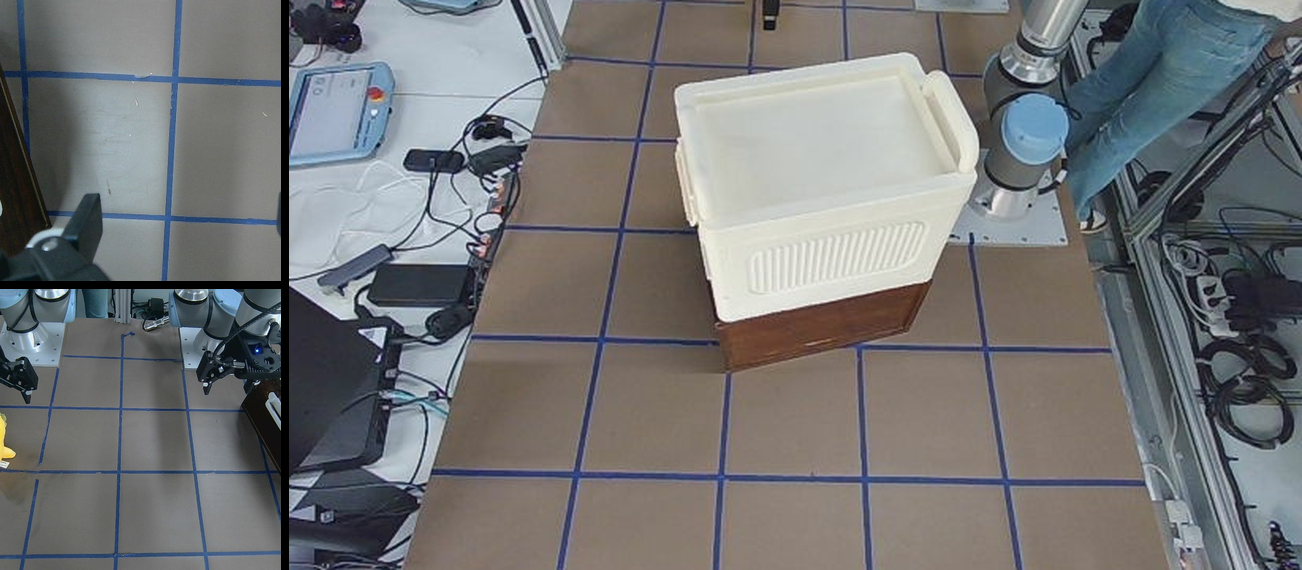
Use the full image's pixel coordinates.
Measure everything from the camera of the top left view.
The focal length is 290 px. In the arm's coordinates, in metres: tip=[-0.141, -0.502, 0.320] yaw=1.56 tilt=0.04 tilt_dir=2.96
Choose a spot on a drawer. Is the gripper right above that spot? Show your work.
Drawer: at (8, 154)
Going straight down, the gripper lands at: (178, 119)
Gap right in the picture ≈ -0.250 m
Gap up in the picture ≈ -0.042 m
Picture right, in the arm's axes = (cos(yaw), sin(yaw)) = (cos(1.56), sin(1.56)) = (0.011, 1.000)
Picture up, in the arm's axes = (-sin(yaw), cos(yaw)) = (-1.000, 0.011)
Move = gap right × picture right + gap up × picture up = -0.250 × (0.011, 1.000) + (-0.042) × (-1.000, 0.011) = (0.039, -0.250) m
Goal = tip + move = (-0.141, -0.502) + (0.039, -0.250) = (-0.102, -0.752) m
Length of the move = √(0.039² + (-0.250)²) = 0.253 m
Lined up (within 0.02 m)? 0.253 ≥ 0.02, so no
